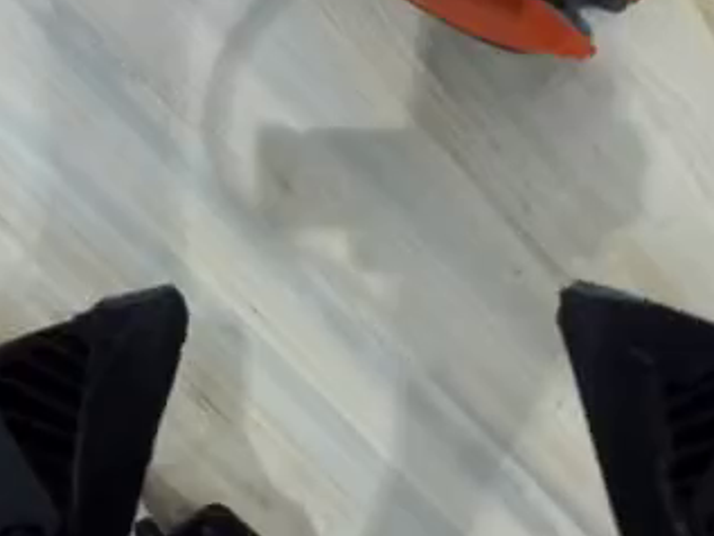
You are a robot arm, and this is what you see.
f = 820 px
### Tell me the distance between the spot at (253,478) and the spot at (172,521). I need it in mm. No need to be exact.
About 61 millimeters, straight-line.

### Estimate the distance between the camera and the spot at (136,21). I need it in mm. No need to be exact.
Approximately 403 millimeters.

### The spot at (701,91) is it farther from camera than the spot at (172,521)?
No.

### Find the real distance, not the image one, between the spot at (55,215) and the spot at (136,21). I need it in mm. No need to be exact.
I get 114 millimeters.

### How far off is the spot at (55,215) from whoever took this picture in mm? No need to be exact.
I'd say 443 millimeters.

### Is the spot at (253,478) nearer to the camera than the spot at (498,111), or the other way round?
The spot at (498,111), it seems.

